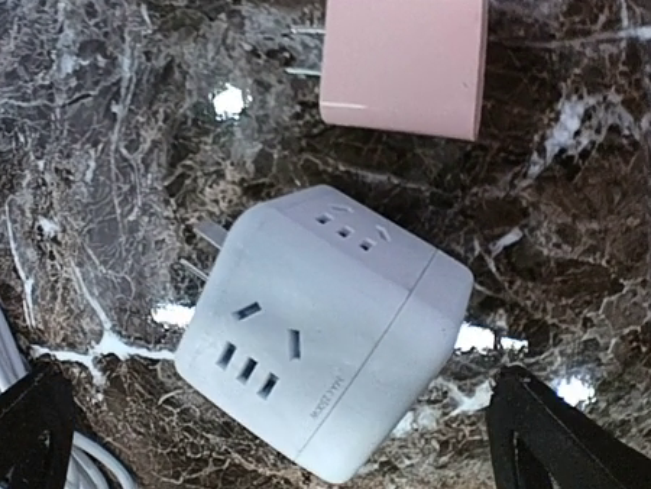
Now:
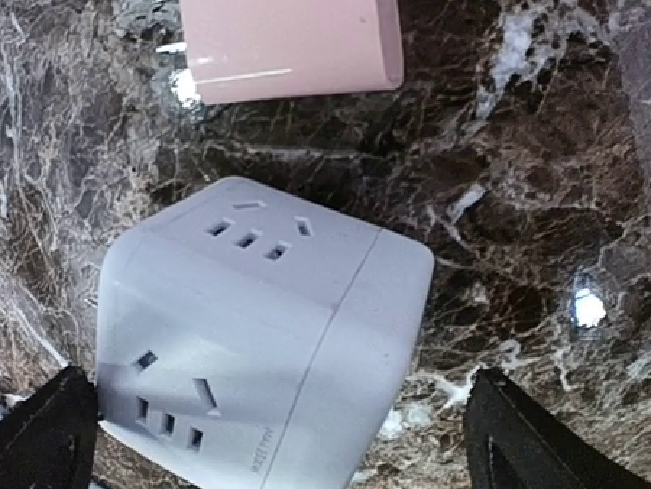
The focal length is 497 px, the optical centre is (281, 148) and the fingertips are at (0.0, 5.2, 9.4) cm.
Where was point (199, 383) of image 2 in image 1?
[291, 334]
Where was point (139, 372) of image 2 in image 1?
[237, 320]
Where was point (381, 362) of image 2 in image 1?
[440, 333]
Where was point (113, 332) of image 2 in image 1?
[226, 284]
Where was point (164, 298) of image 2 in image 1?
[281, 262]
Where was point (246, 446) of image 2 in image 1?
[315, 392]
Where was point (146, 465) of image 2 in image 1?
[161, 432]
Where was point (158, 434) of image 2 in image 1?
[233, 379]
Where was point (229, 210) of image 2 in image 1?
[328, 209]
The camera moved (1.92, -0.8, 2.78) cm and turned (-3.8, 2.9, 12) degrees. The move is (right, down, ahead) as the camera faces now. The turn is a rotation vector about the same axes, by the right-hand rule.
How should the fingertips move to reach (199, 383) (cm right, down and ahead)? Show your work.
Same point in image 1: (291, 334)
Lens distortion: too large to triangulate
Depth by eye ~ 8.1 cm
Right of the camera ~ -1.5 cm
Down from the camera ~ 4.2 cm
Offset = (right, down, depth) - fingertips = (-1.5, 4.2, 8.1) - (0.0, 5.2, 9.4) = (-1.5, -1.0, -1.3) cm
Between the fingers? maybe
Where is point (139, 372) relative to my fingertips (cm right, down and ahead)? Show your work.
Same point in image 1: (237, 320)
Lens distortion: too large to triangulate
Depth by eye ~ 8.6 cm
Right of the camera ~ -2.7 cm
Down from the camera ~ 4.3 cm
Offset = (right, down, depth) - fingertips = (-2.7, 4.3, 8.6) - (0.0, 5.2, 9.4) = (-2.7, -0.9, -0.8) cm
Between the fingers? maybe
